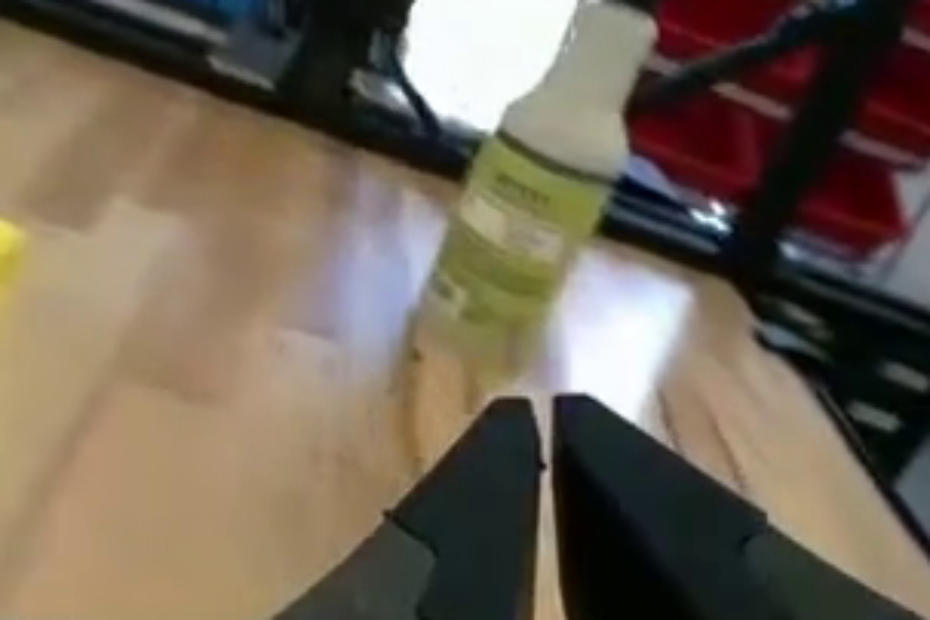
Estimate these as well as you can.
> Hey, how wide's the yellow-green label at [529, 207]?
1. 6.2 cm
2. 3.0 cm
1.
